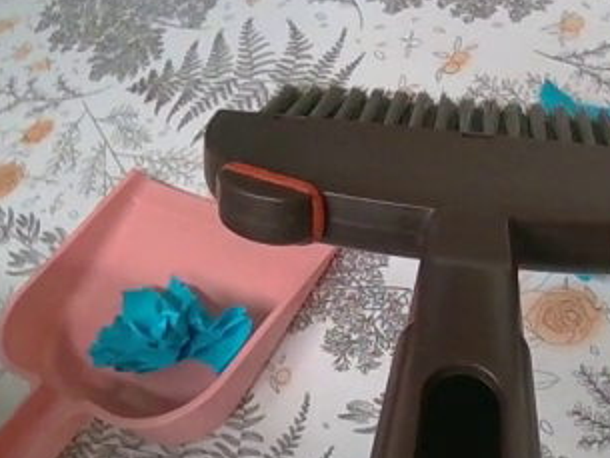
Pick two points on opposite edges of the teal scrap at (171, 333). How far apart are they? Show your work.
Actual size ≈ 4.3 cm
Edges: (171, 279), (171, 367)
Size in the image = 367 − 279 = 88 px
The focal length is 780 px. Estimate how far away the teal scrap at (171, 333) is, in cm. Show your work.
Distance = focal length × actual size / size in the image = 780 × 4.3 / 88 = 38.1 cm
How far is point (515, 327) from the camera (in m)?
0.131
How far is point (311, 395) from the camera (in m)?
0.338
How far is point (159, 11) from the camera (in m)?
0.525
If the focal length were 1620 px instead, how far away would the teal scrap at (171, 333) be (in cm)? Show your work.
Distance = focal length × actual size / size in the image = 1620 × 4.3 / 88 = 79.2 cm
